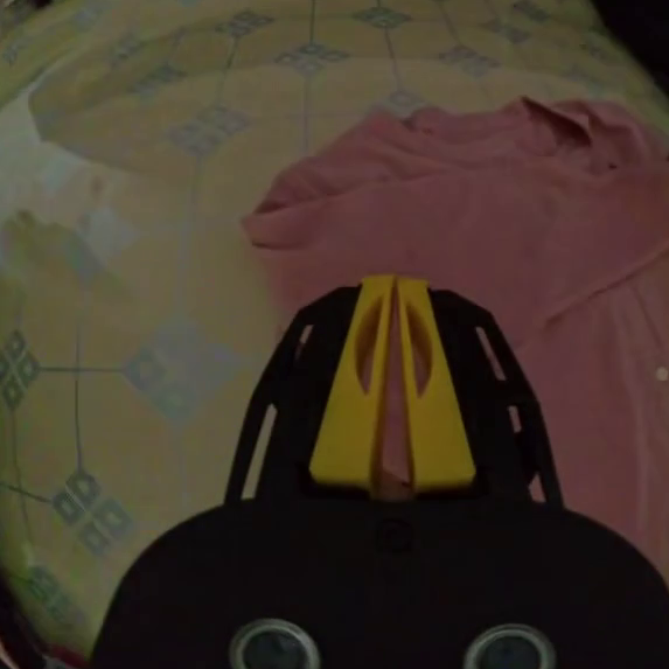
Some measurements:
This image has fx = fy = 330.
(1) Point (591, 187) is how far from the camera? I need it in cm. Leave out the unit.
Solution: 23.4
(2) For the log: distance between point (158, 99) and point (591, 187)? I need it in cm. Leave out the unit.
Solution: 48.8
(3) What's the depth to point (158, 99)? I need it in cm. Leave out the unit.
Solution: 29.8
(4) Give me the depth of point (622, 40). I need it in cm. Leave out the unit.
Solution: 31.2
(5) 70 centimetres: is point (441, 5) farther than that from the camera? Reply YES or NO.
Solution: NO
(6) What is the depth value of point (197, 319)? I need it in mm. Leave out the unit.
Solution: 243
